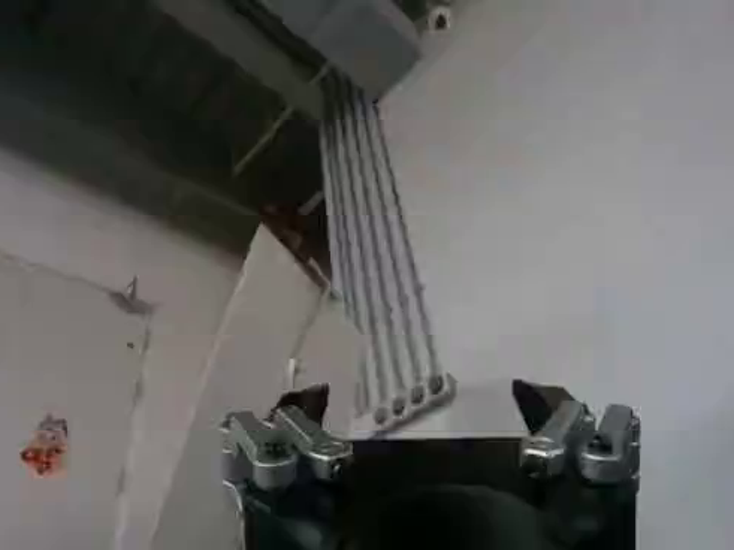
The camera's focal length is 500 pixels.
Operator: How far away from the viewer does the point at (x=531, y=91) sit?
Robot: About 210 centimeters.
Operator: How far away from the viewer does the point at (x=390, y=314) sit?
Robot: About 220 centimeters.
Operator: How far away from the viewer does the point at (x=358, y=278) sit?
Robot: About 250 centimeters.
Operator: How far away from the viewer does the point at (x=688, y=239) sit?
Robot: About 135 centimeters.
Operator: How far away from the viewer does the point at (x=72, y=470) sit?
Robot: About 224 centimeters.
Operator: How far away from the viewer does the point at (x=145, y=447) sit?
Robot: About 251 centimeters.
